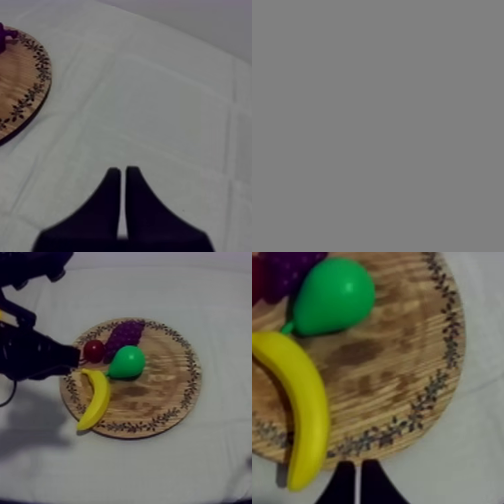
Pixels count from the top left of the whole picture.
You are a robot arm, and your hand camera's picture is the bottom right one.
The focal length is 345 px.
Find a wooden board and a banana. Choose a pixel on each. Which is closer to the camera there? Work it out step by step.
Wooden board: pixel (410, 355), depth ≈ 37.5 cm
Banana: pixel (295, 403), depth ≈ 30.1 cm
Comparison: 30.1 < 37.5
Closer: banana
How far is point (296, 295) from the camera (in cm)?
33.1
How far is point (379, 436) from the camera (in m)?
0.35
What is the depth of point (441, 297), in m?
0.39
